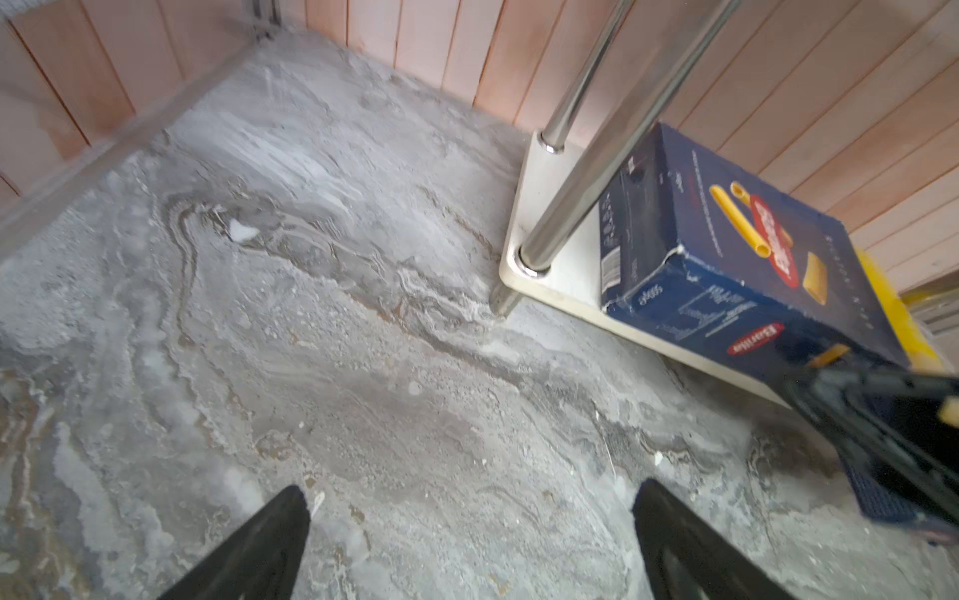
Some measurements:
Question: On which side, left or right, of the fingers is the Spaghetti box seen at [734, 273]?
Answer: right

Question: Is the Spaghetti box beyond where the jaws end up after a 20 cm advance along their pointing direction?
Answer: no

